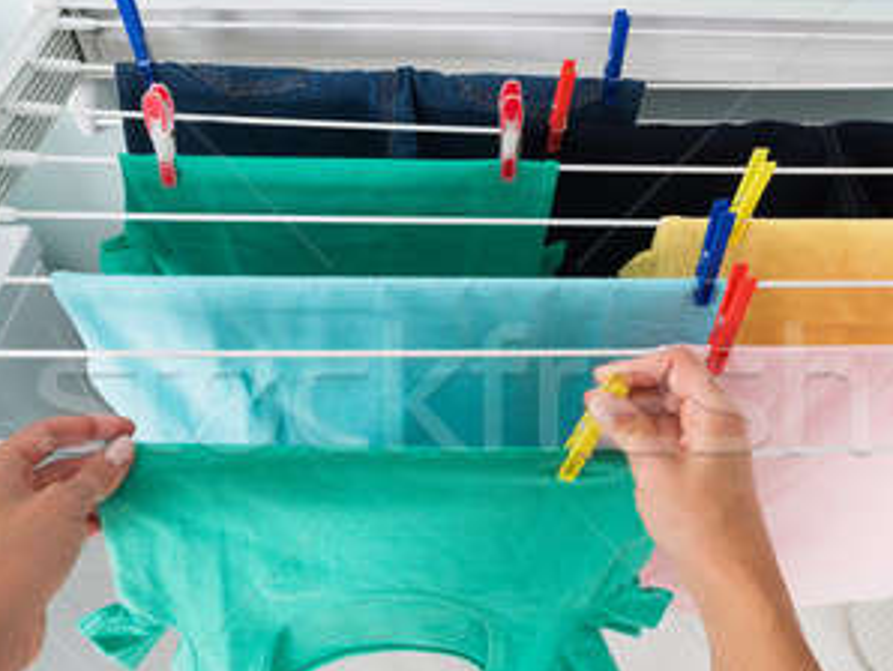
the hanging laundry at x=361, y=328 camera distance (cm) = 61
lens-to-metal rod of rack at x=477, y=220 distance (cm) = 64
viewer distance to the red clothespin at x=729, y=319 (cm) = 56
